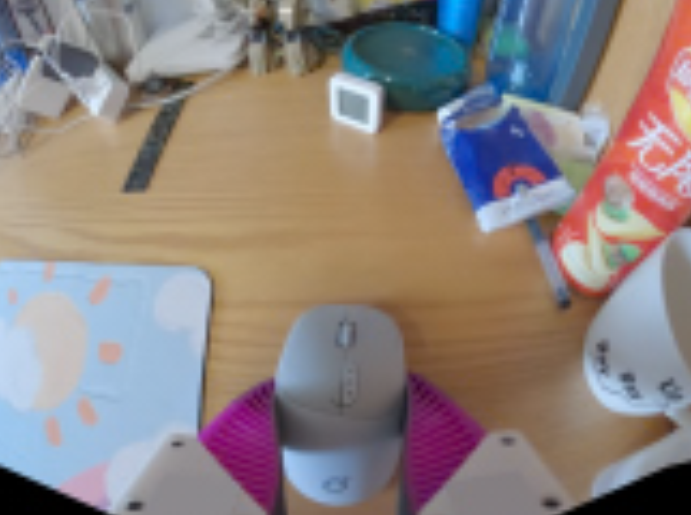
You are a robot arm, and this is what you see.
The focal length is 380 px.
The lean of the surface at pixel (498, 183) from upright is 76°.
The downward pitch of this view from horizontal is 61°.
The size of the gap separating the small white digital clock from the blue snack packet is 0.04 metres.
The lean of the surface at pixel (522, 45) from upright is 7°.
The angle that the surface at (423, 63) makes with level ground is 3°.
